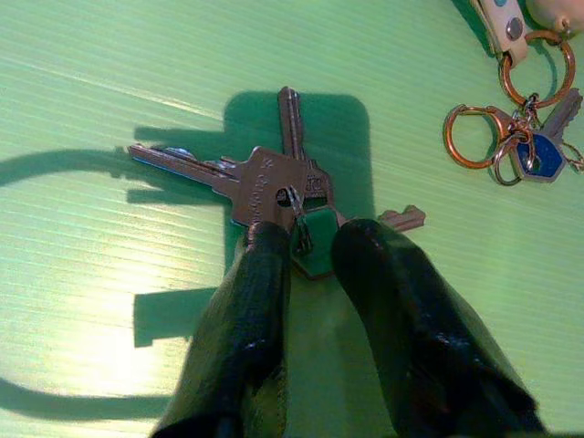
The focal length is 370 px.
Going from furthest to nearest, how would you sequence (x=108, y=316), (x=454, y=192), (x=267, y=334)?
(x=454, y=192)
(x=108, y=316)
(x=267, y=334)

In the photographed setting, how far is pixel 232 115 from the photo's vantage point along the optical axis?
10.6cm

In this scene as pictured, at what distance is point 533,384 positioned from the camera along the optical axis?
0.121m

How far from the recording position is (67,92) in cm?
9.7

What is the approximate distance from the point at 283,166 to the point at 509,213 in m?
0.079

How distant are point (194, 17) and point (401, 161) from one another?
0.076 m

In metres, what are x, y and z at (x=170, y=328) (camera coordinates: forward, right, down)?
(0.098, -0.032, 0.029)

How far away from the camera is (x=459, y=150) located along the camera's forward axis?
12.3cm

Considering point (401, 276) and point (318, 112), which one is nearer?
point (401, 276)

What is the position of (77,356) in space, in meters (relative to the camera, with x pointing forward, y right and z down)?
(0.093, -0.054, 0.035)

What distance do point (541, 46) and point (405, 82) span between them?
56 millimetres

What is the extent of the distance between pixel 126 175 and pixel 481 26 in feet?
0.419

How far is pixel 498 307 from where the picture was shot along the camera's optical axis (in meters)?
0.120

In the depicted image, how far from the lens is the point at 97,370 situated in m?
0.093

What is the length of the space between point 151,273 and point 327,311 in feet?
0.164

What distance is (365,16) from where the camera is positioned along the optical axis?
0.120 meters

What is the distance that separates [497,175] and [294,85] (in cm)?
7.4

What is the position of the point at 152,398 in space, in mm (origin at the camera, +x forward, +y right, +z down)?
(94, -36, 46)

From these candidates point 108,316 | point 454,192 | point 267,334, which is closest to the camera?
point 267,334

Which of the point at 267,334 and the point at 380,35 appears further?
the point at 380,35

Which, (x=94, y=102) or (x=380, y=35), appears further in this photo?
(x=380, y=35)

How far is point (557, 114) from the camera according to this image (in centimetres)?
13.1

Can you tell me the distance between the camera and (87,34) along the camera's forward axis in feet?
0.325
